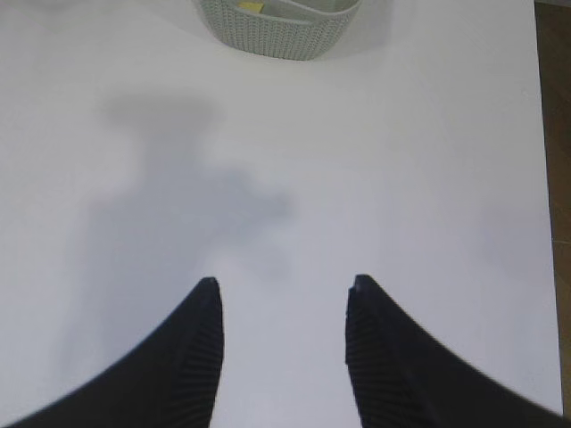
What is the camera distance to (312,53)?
16.94 inches

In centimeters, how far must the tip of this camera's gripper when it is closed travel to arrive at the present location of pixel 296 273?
27.4

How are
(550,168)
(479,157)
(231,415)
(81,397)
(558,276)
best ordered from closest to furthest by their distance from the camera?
(81,397)
(231,415)
(479,157)
(558,276)
(550,168)

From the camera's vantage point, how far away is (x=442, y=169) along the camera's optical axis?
435 millimetres

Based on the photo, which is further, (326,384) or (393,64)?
(393,64)

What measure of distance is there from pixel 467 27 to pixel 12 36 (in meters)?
0.47

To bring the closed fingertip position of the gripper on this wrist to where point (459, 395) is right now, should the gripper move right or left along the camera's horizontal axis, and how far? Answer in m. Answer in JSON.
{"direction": "right", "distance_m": 0.027}

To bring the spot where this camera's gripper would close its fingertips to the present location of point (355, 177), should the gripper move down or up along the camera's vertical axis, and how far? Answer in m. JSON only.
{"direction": "up", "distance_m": 0.045}

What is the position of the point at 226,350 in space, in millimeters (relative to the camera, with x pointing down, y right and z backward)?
(128, -51, -368)

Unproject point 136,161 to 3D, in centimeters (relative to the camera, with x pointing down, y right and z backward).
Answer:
(-3.3, -13.7, -40.2)

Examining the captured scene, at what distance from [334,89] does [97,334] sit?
12.28 inches

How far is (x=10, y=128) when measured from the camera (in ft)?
1.30

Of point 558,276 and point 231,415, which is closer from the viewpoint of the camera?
point 231,415

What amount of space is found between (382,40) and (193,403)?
450 mm

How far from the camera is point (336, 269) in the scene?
0.40 m

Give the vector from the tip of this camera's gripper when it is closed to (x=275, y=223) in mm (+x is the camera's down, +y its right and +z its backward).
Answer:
(-2, -10, -280)

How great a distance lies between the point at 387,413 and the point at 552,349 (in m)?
0.40

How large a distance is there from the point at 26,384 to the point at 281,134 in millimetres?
299

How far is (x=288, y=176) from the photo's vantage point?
1.362 feet

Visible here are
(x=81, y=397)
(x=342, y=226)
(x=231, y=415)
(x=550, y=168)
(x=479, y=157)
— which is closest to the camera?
(x=81, y=397)

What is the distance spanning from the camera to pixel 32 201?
0.38m

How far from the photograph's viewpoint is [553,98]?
50.31 inches

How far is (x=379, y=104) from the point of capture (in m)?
0.45

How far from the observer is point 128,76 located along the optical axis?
0.42 metres

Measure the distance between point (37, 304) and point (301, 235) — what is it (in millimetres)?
226

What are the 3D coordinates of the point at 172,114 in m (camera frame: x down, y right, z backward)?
(-0.079, -0.109, -0.418)

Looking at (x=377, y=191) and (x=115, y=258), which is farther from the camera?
(x=377, y=191)
